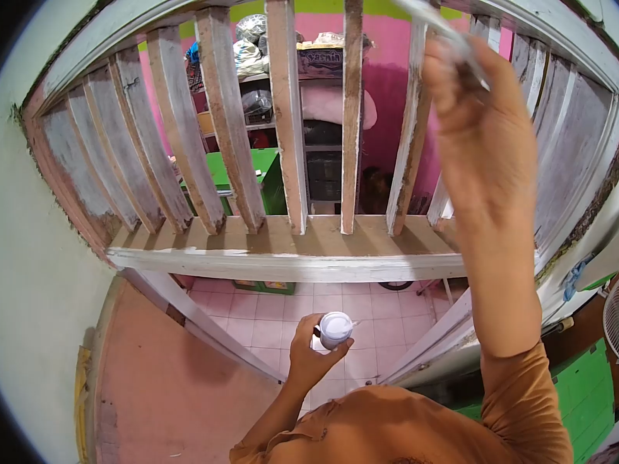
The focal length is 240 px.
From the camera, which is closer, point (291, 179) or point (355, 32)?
point (355, 32)

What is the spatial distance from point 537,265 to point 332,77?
1341mm

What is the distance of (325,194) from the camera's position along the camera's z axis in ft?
5.72

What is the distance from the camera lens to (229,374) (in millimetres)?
814

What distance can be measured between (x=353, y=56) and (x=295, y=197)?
172mm

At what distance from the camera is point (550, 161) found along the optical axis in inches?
8.43

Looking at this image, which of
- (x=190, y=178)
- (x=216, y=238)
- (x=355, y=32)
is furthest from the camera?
(x=216, y=238)

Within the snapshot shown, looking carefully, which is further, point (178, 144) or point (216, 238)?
point (216, 238)

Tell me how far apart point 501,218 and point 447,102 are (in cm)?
8.4

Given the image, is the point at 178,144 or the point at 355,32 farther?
the point at 178,144

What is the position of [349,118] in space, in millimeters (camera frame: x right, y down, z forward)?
(37, -109, 207)

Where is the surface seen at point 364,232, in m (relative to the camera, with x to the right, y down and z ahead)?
(0.077, 0.001, 0.326)

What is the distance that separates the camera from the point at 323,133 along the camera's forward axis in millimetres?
1331

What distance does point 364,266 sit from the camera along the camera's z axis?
0.975 feet

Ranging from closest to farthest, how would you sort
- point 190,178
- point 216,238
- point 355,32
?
point 355,32
point 190,178
point 216,238

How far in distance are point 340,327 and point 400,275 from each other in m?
0.15

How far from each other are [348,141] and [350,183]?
0.05 m

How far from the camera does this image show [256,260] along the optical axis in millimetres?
315

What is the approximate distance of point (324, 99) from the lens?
124.4 centimetres

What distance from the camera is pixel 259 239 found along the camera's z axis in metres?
0.33

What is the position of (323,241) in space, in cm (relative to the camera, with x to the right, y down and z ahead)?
(1.8, 1.2, 32.1)

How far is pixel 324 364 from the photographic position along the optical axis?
14.12 inches

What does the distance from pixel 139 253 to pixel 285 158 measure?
1.015 ft
